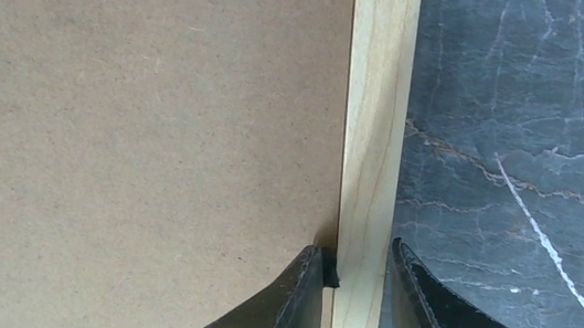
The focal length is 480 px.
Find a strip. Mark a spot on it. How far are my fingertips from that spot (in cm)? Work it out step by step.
Where the fingertips would meet: at (355, 253), depth: about 15.0 cm
Strip: at (381, 98), depth: about 12.6 cm
Forward = object depth - fingertip depth = 12.6 - 15.0 = -2.4 cm
Right of the fingertips: about 0.7 cm
Down from the fingertips: about -4.3 cm
Distance = sqrt(forward^2 + right^2 + down^2) = sqrt((-2.4)^2 + 0.7^2 + (-4.3)^2) = 5.0 cm
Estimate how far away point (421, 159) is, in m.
0.144
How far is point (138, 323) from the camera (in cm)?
17.8
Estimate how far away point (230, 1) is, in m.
0.123
